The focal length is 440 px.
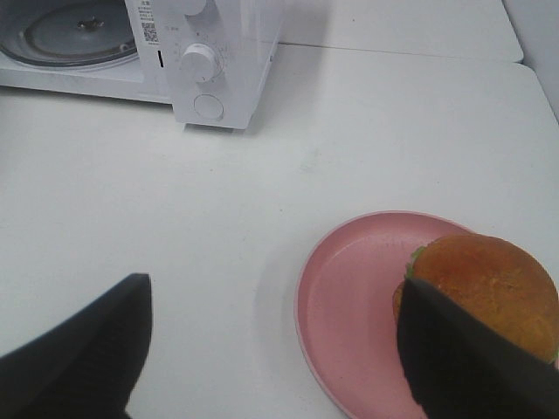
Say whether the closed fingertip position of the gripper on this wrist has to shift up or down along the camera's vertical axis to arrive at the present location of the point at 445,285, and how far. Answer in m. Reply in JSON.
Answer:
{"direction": "down", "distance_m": 0.028}

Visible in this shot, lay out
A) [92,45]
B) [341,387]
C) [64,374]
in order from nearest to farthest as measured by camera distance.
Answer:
[64,374]
[341,387]
[92,45]

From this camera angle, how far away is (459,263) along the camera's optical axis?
0.284 metres

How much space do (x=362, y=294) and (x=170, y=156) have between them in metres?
0.278

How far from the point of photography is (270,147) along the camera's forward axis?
532 mm

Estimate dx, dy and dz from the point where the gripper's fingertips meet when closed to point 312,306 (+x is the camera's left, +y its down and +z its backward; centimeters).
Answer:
(-2.7, 6.7, -25.7)

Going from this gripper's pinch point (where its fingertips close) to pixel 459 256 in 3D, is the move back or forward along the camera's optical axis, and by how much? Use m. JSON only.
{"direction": "forward", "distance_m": 0.168}

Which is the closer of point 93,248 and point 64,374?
point 64,374

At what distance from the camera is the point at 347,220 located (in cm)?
41.7

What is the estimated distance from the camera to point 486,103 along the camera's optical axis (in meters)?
0.585

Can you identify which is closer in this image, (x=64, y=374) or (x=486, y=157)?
(x=64, y=374)

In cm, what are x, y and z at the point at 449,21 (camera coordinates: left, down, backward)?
(-28.2, -28.7, -73.5)

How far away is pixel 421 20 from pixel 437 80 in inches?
6.95

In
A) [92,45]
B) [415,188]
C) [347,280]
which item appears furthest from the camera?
[92,45]

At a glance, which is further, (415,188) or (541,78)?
(541,78)

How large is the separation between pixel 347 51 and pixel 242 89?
0.848 ft

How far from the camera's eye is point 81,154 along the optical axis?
1.720 ft

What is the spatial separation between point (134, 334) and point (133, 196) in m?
0.398

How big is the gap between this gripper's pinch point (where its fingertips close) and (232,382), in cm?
25.6

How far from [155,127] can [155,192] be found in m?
0.114

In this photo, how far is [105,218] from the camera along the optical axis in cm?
45.8

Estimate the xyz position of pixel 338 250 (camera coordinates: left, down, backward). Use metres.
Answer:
(-0.055, 0.054, -0.413)

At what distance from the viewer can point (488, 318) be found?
25.7cm

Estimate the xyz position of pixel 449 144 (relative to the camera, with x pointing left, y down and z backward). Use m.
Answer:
(-0.205, -0.059, -0.531)

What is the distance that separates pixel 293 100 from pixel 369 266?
0.280 metres

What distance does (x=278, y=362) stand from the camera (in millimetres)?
355

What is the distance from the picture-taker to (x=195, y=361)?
35.6 cm
